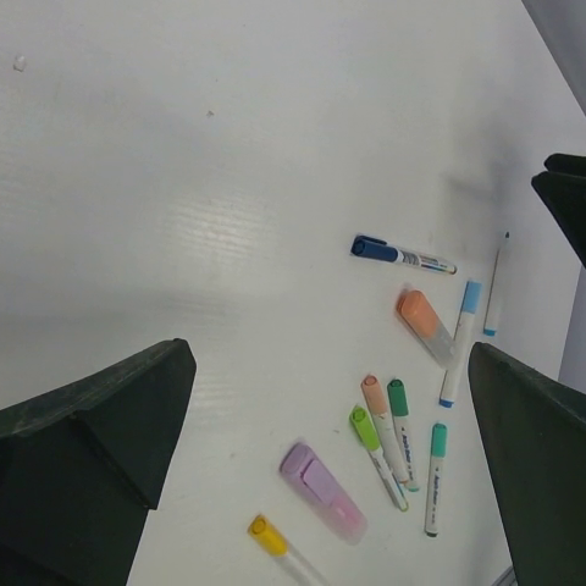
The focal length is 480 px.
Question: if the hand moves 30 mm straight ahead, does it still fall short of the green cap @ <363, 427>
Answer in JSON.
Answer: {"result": true}

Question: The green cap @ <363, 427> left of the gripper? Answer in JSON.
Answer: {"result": false}

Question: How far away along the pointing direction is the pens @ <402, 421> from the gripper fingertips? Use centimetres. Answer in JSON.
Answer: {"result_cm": 8.6}

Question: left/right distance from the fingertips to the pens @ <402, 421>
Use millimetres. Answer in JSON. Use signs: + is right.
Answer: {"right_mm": 51}

